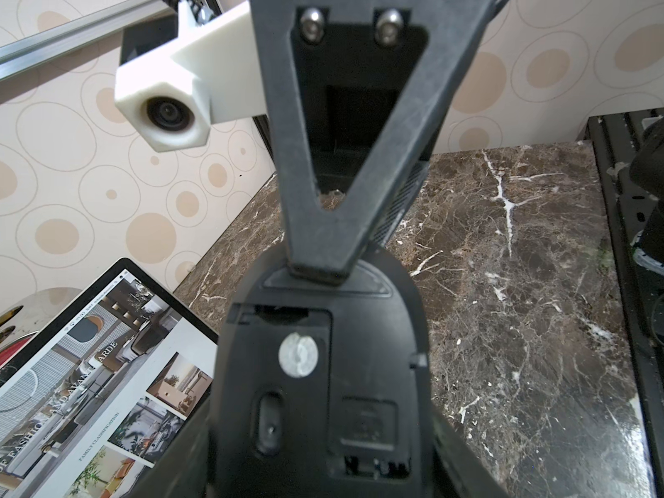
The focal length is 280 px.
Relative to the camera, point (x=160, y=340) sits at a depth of 33.1 cm.
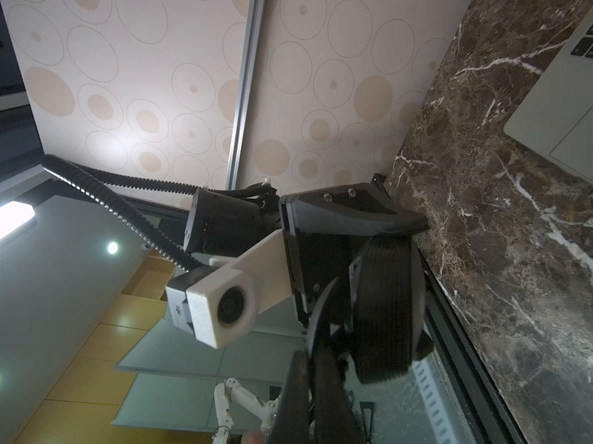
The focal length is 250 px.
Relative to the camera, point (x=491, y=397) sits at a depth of 28.2 cm.
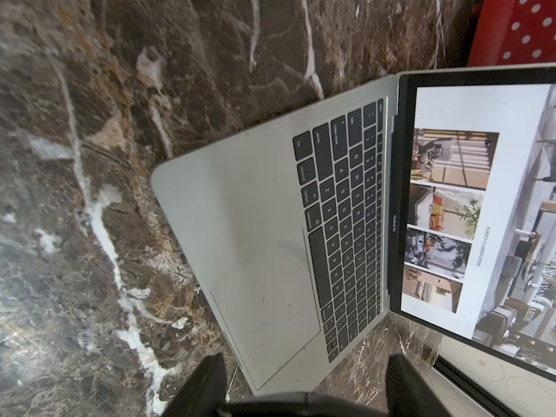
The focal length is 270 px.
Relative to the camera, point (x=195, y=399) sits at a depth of 7.2 cm.
